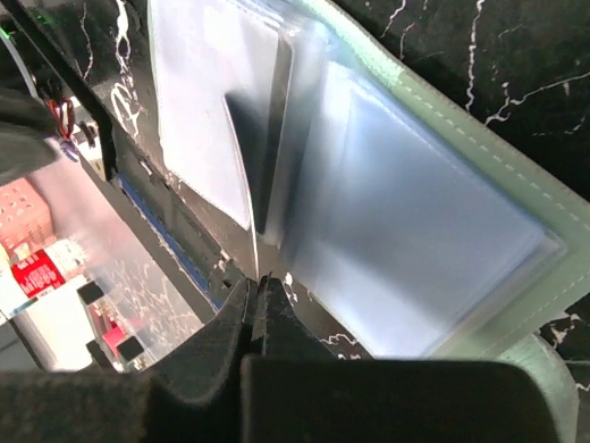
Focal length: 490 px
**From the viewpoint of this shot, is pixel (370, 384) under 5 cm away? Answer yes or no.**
yes

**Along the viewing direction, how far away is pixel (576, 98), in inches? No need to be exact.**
4 in

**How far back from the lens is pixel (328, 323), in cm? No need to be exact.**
21 cm

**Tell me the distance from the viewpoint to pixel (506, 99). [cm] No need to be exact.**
10 cm

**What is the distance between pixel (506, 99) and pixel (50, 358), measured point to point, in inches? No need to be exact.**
89 in

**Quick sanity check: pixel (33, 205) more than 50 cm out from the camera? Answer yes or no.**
yes

